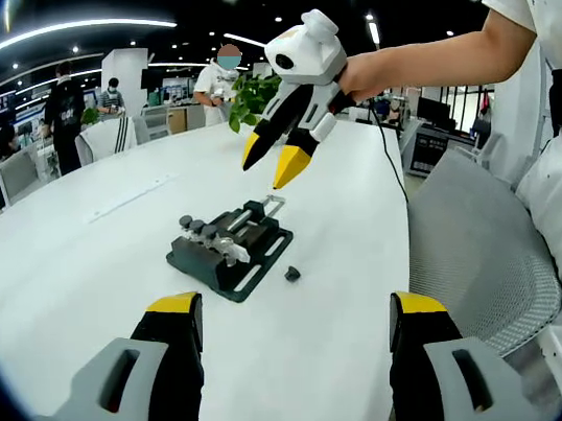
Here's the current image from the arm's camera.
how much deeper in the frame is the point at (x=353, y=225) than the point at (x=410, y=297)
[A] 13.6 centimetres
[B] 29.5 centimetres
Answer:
B
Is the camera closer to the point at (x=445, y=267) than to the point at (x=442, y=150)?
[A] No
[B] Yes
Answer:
B
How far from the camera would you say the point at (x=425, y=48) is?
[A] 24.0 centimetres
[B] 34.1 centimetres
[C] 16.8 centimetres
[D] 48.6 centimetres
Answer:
C
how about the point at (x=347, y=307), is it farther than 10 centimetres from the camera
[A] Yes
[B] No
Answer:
A
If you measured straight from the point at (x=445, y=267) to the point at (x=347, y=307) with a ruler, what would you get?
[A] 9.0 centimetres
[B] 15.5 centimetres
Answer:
B
